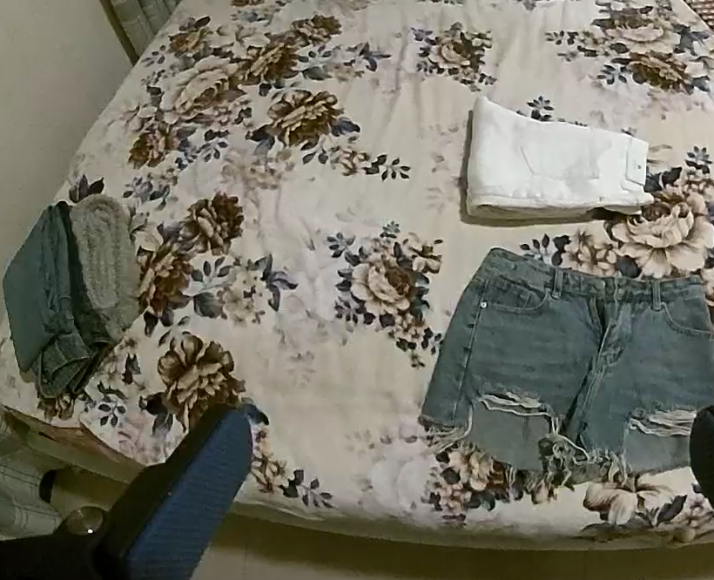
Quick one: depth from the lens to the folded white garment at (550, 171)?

About 92.8 cm.

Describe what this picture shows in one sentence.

Frayed blue denim shorts, a folded white garment and some folded blue and grey clothes lie on a bed with a floral cover, with dark gripper parts at the bottom and right edges.

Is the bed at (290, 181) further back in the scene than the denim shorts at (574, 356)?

Yes.

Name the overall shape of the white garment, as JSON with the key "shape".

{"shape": "roughly rectangular"}

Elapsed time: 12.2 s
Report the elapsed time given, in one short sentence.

The elapsed time is 12.2 s.

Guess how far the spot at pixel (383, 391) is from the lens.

About 86.5 cm.

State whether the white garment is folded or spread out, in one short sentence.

The white garment is folded.

